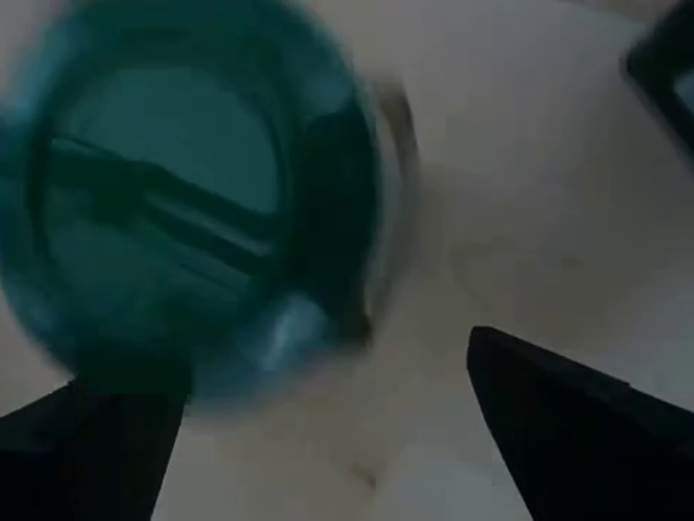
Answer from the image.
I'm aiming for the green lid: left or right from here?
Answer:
left
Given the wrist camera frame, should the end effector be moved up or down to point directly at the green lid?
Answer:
up
